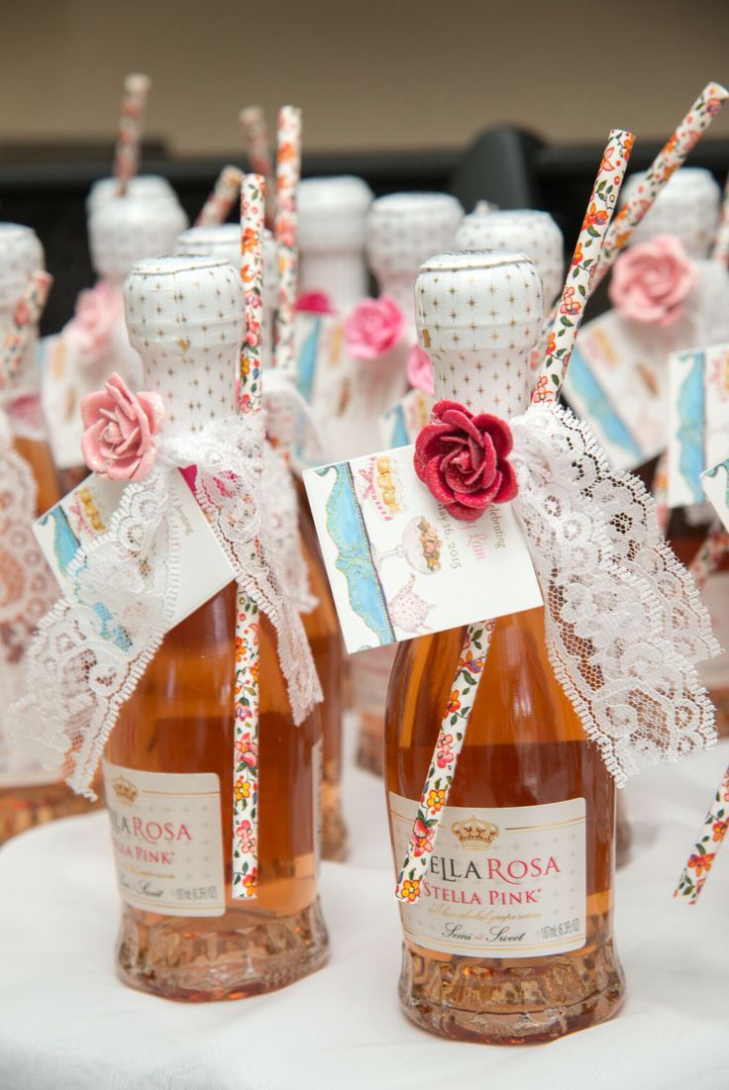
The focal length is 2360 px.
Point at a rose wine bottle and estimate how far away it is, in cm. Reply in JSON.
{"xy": [512, 758], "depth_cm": 61.0}
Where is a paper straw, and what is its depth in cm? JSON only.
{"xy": [482, 630], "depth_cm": 58.8}
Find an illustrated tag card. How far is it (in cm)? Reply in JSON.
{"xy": [413, 552], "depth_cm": 58.2}
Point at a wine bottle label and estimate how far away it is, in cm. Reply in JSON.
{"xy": [499, 880], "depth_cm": 60.0}
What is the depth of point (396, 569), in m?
0.580
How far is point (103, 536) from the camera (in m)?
0.626
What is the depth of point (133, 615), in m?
0.629
